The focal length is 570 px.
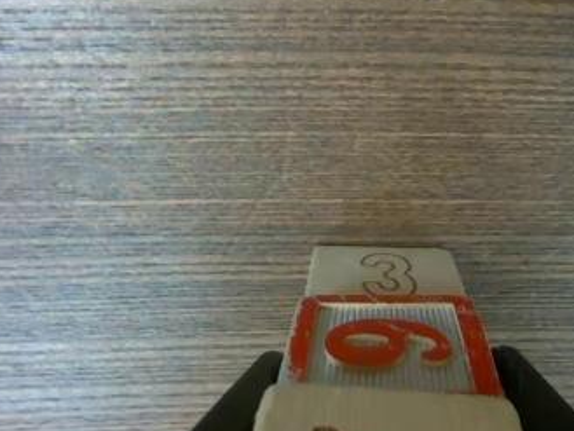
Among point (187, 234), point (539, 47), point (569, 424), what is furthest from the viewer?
point (187, 234)

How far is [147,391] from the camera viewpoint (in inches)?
5.77

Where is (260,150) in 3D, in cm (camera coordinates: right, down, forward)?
(-0.5, -1.4, 12.2)

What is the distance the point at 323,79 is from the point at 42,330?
0.087 m

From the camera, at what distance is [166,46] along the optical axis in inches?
4.63

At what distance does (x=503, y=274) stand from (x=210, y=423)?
7.9cm

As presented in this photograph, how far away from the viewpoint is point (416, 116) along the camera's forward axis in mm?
115

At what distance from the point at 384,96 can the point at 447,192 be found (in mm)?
25

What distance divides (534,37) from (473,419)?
78 mm

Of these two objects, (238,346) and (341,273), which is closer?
(341,273)

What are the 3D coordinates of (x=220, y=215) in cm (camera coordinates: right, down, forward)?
(-1.4, 0.0, 12.8)

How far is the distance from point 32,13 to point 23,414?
0.311 ft

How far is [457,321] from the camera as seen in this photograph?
0.085m

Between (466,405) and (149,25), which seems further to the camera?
(149,25)

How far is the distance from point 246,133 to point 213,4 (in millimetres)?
26

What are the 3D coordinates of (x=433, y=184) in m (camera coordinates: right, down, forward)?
(0.032, -0.007, 0.119)

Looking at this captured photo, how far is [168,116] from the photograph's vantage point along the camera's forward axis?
0.122 m

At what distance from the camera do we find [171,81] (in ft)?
0.393

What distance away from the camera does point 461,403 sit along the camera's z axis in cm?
6.7

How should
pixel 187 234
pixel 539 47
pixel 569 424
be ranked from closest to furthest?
pixel 569 424, pixel 539 47, pixel 187 234

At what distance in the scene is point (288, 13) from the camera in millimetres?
112

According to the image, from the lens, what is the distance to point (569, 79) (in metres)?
0.108
